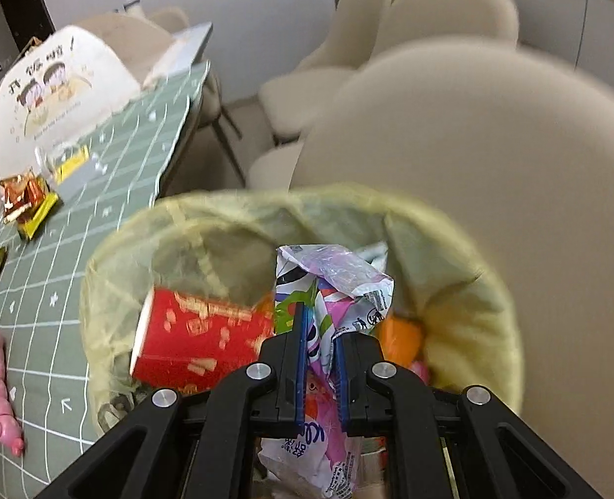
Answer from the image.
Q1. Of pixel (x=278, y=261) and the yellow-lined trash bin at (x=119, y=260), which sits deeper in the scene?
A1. the yellow-lined trash bin at (x=119, y=260)

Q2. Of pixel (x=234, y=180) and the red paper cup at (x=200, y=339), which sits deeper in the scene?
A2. pixel (x=234, y=180)

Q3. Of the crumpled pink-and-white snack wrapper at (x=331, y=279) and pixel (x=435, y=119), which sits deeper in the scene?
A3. pixel (x=435, y=119)

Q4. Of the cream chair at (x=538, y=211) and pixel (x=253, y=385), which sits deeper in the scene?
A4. the cream chair at (x=538, y=211)

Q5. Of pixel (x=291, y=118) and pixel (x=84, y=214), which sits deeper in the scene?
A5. pixel (x=291, y=118)

